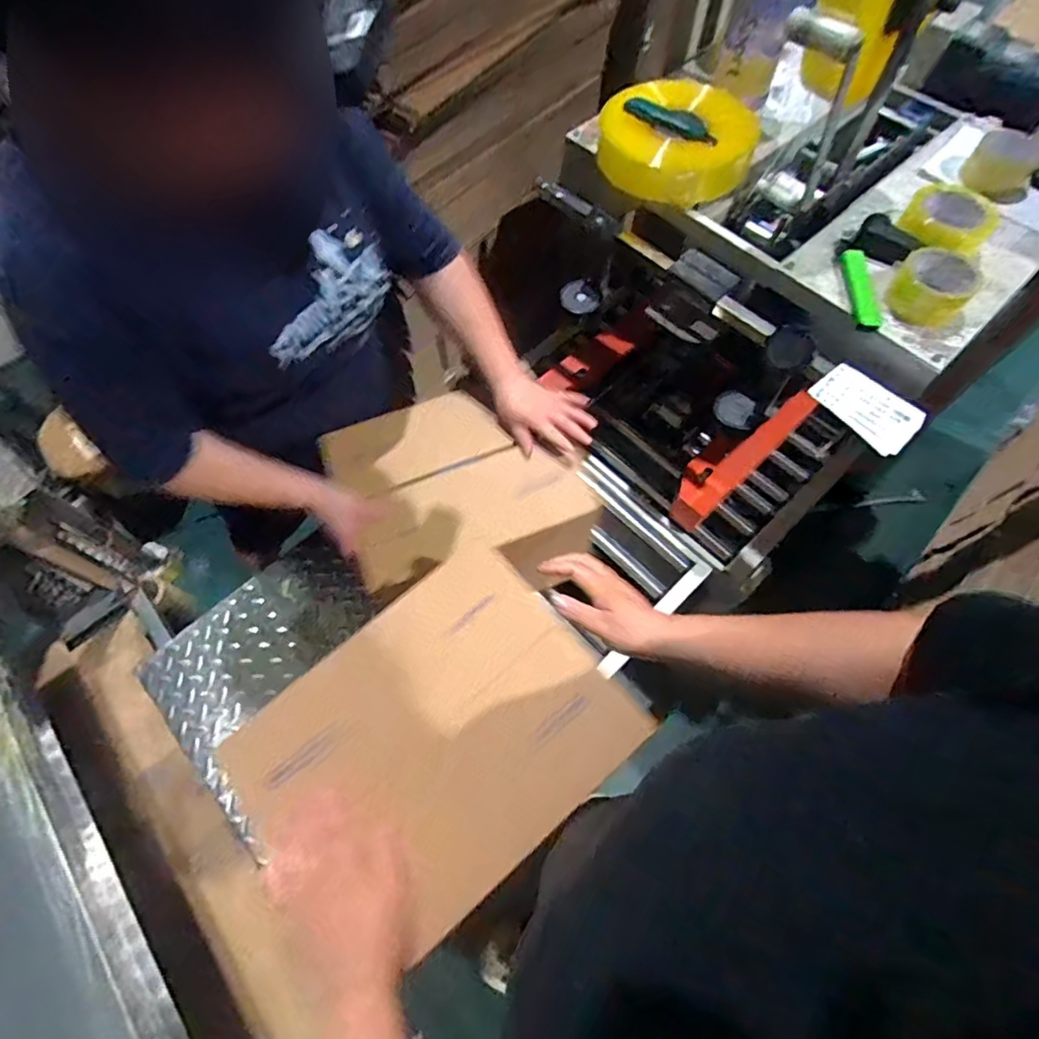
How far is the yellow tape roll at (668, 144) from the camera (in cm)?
83.9
